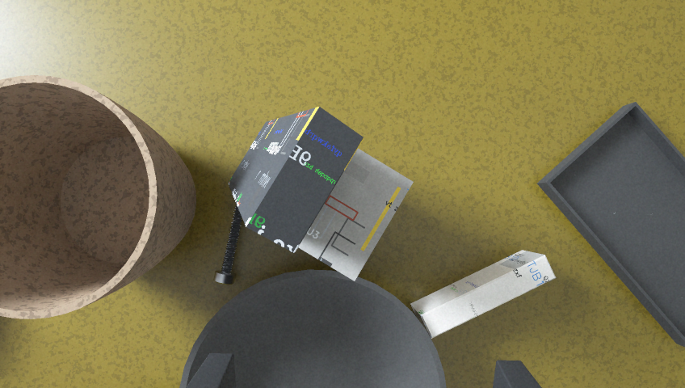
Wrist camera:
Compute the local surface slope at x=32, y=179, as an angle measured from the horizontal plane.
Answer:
About 80°
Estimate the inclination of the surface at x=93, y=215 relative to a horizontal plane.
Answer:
About 0°
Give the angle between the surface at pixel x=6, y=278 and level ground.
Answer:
About 86°
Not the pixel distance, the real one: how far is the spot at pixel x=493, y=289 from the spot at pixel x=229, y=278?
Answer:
About 139 millimeters
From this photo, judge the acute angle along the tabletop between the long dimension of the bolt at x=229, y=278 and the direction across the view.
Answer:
About 78°
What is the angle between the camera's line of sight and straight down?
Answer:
About 3°
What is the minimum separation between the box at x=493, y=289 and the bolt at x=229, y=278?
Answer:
About 99 millimeters
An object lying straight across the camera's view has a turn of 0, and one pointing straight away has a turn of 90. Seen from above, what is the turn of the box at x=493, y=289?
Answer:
About 25°
